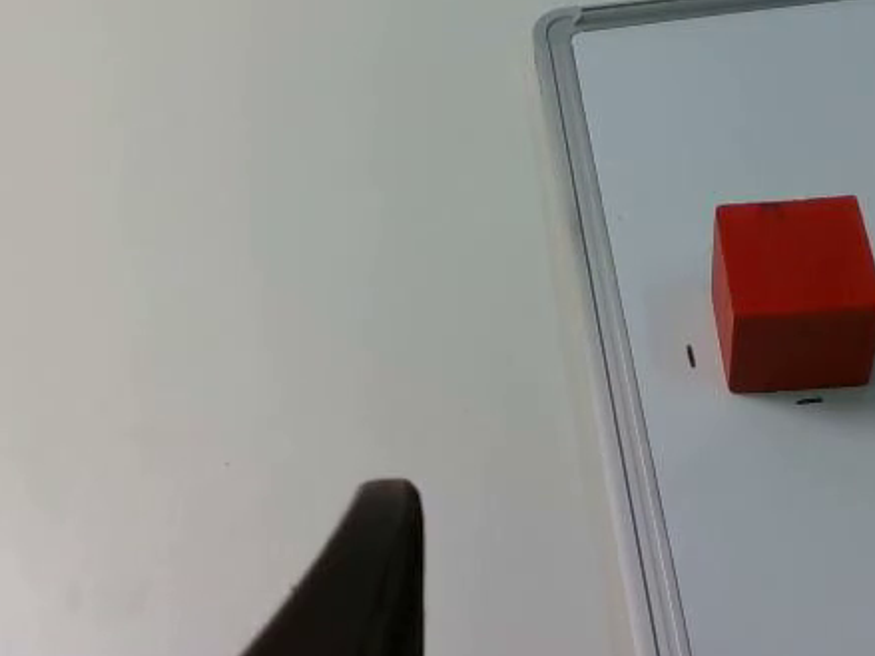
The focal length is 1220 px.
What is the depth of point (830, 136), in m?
0.530
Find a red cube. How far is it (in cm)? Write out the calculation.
Pixel: (800, 300)
Edge pixels: (791, 202), (805, 387)
Apparent size = √((805 - 791)² + (387 - 202)²) = 186 px
True size ≈ 6.7 cm
Depth = focal length · true size / apparent size = 1220 · 6.7 / 186 = 43.9 cm
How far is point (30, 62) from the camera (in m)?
0.614
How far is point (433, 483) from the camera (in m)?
0.439
